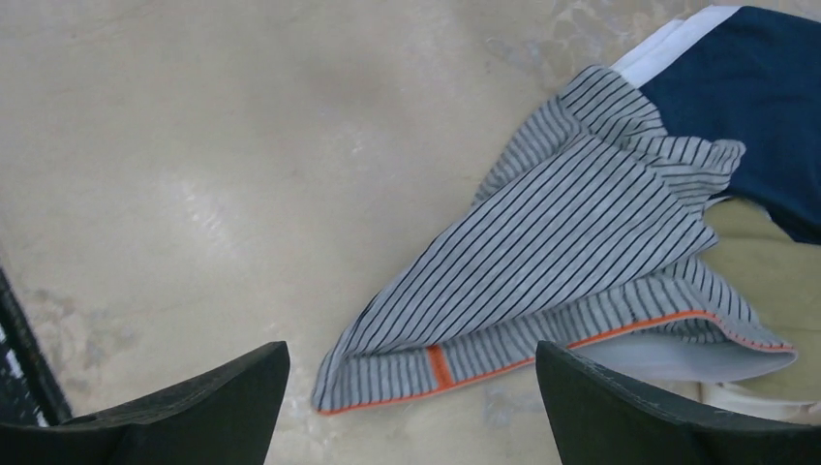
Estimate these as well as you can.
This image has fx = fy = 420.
How much more must the gripper move forward for its fingers to be level with the navy garment at <737, 91> in centimetres? A rough figure will do. Digits only. Answer: 19
What is the Euclidean distance from the gripper fingertips to the striped cloth at <565, 265> in centimetres? A rough figure will do. Digits only. Answer: 13
Compared with the jaws, is the navy garment at <737, 91> on the left or the right? Answer: right
